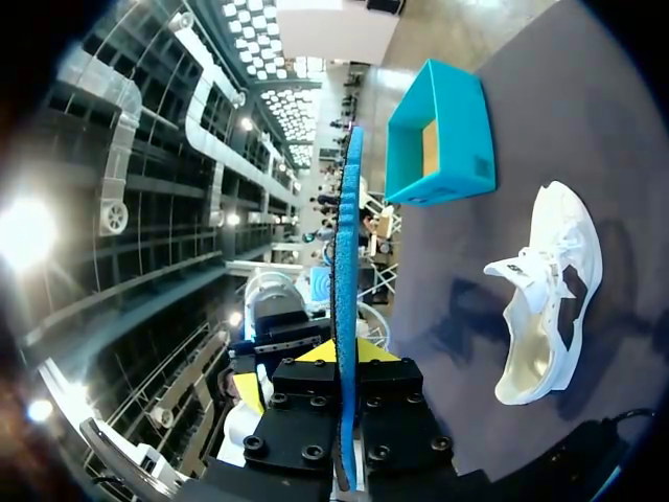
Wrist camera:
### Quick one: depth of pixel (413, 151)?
0.669 metres

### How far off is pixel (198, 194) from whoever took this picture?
4.897 metres

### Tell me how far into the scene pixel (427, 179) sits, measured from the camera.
0.388 metres

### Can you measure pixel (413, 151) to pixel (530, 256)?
0.612 metres

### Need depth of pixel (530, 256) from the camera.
0.176 metres

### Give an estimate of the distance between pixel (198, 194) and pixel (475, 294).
6.588 metres

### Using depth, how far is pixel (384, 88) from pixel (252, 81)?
4.761 metres

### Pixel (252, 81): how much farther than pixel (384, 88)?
1.408 metres

